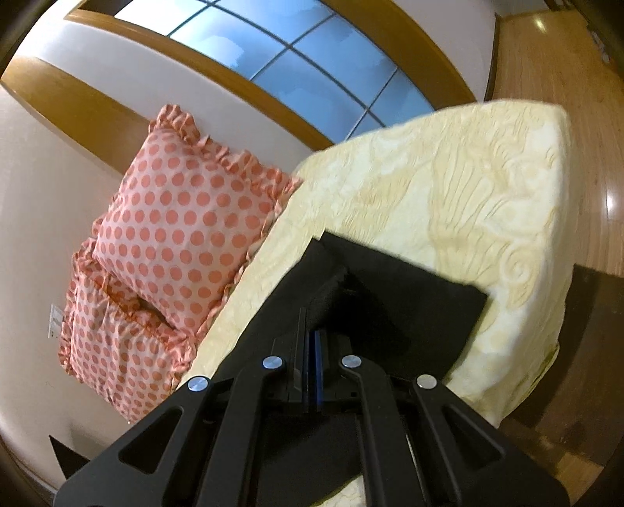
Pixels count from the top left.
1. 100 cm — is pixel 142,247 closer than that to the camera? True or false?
true
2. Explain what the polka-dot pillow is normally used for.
It is used to support the head or body while resting.
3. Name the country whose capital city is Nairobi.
Kenya
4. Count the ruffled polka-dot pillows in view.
two
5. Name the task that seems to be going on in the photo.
folding black cloth
